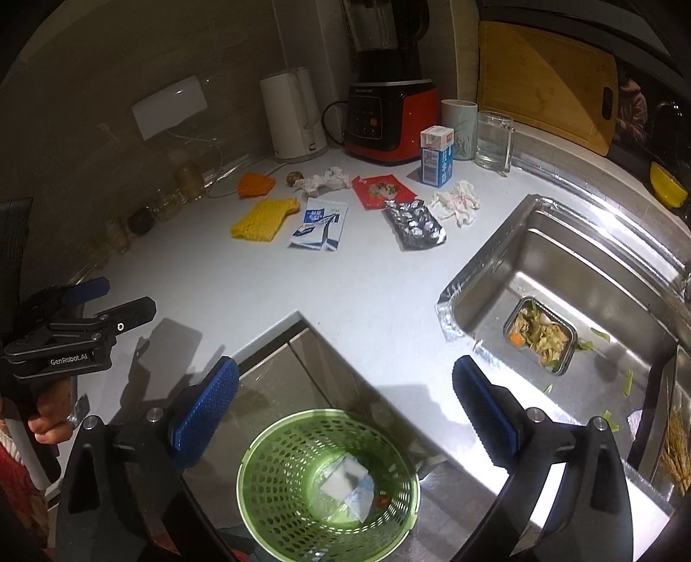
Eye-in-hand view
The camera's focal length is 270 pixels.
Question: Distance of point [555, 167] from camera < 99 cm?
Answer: Yes

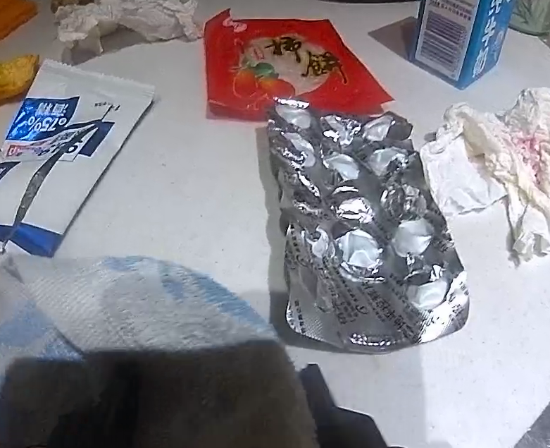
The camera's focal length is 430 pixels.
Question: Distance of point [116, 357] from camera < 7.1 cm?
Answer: No

